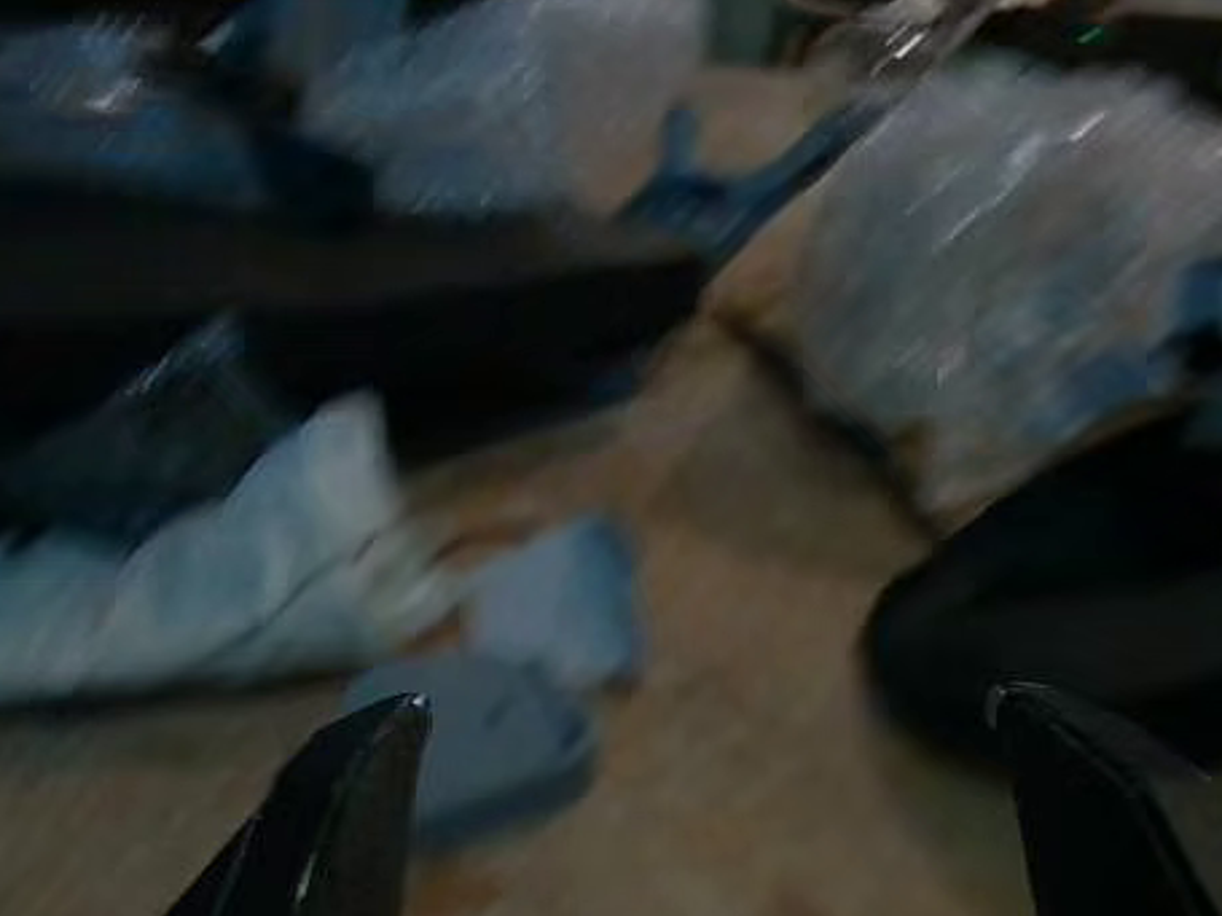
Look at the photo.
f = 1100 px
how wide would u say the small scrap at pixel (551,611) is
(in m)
0.032 m
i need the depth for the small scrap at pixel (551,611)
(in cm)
19.6 cm
